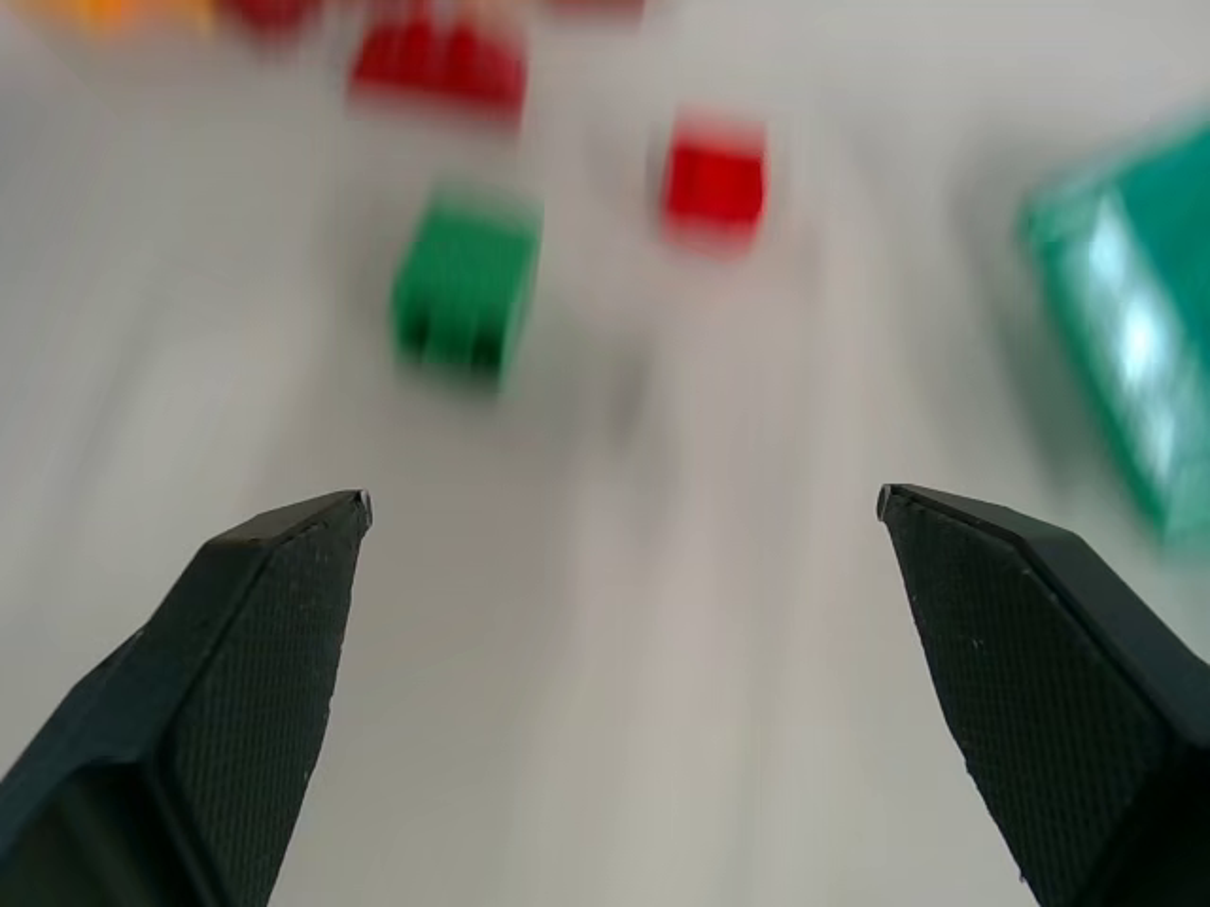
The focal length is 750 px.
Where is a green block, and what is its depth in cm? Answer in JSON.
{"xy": [460, 301], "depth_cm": 19.5}
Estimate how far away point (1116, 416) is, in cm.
23.1
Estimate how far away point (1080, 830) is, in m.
0.064
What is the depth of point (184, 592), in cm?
6.9
